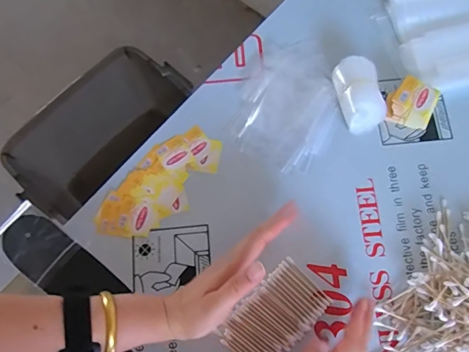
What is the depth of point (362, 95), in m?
0.475
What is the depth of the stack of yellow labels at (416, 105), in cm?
49.0
